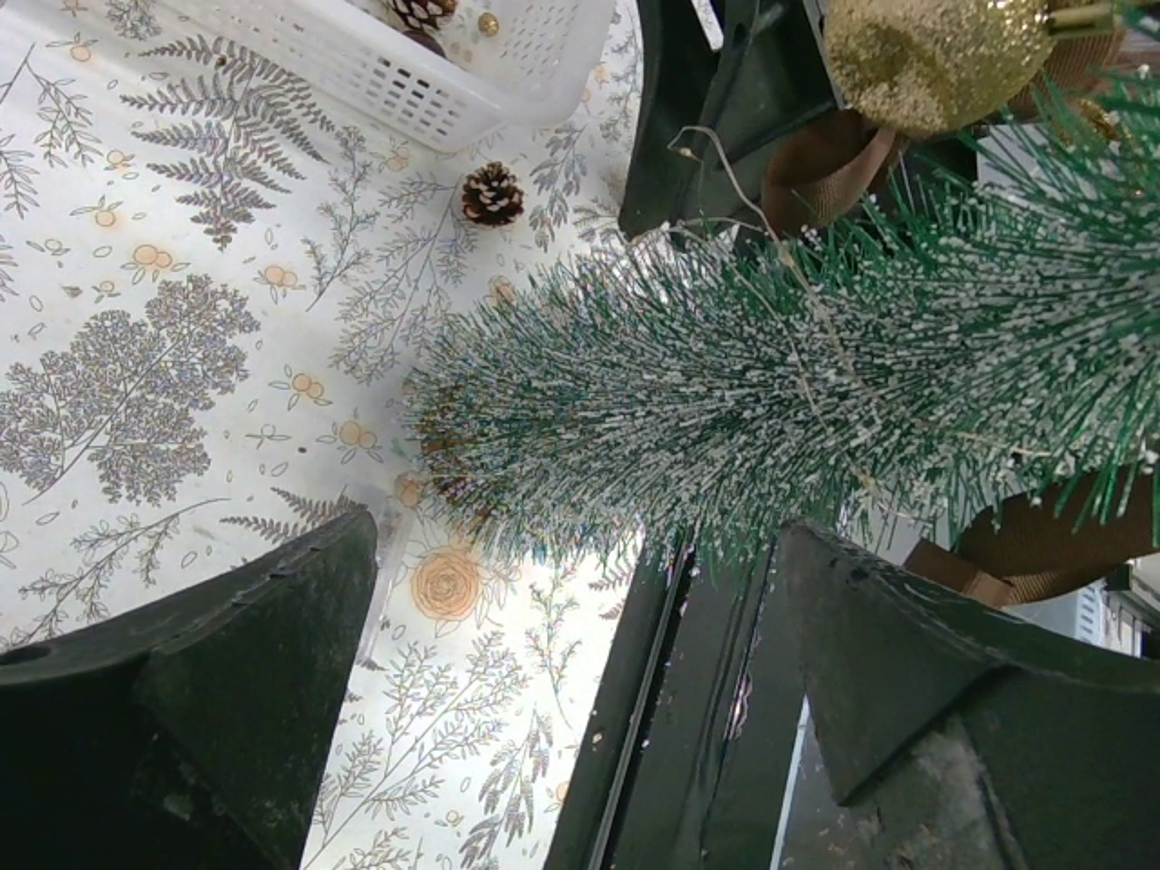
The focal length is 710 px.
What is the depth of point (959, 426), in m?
0.141
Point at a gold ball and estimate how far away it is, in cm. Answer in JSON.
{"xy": [925, 67], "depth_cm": 11.7}
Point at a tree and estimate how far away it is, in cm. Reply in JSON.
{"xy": [945, 357], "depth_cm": 13.7}
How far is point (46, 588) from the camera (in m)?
0.306
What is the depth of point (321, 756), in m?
0.121
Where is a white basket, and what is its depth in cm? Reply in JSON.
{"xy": [526, 73], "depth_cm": 41.2}
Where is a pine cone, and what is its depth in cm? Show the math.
Position in the image: (493, 200)
Edge pixels: (493, 162), (493, 225)
Span in the image = 225 - 162 = 63 px
Real span ≈ 3.7 cm
Distance = focal length * real span / span in the image = 710 * 3.7 / 63 = 41.7 cm
